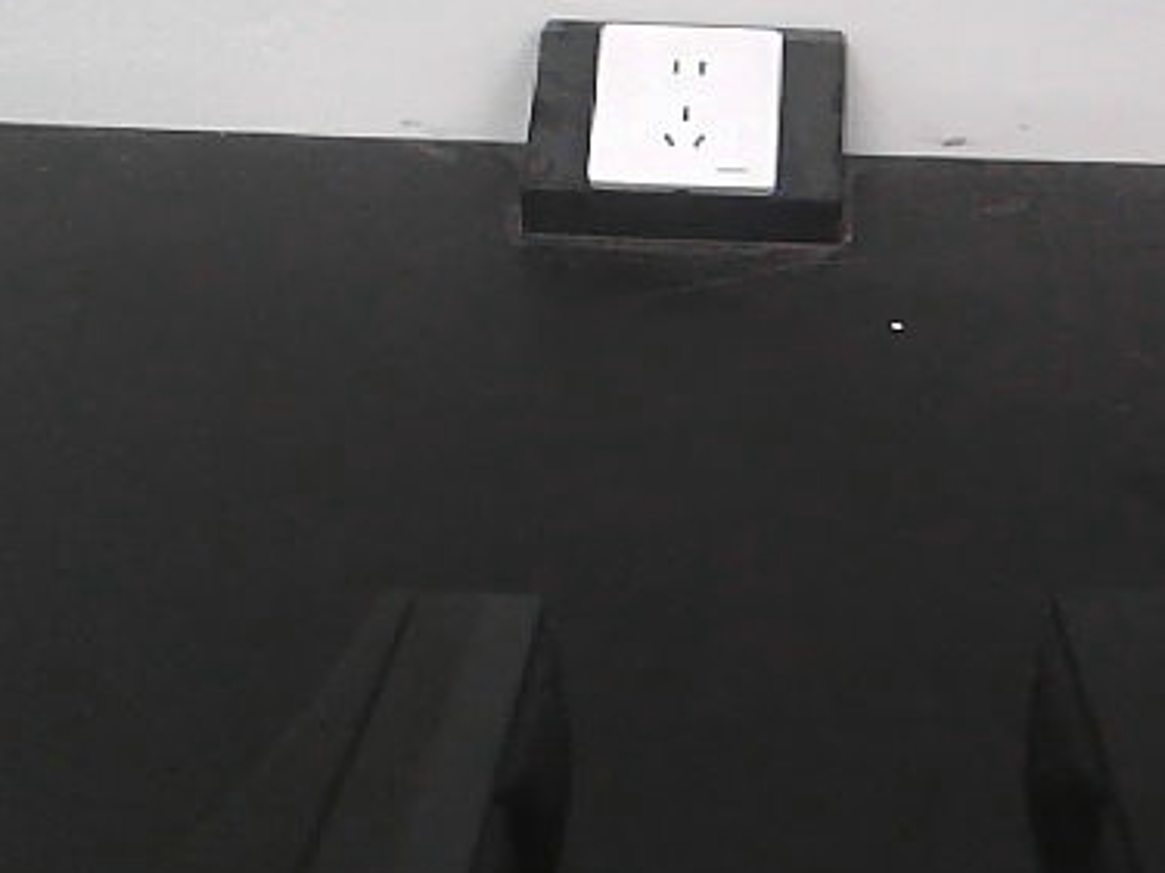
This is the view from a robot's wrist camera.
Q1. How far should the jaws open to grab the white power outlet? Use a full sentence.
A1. The white power outlet is approximately 8 centimeters in width.

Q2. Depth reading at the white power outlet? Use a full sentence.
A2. Measured from the camera, the white power outlet is 70 centimeters away.

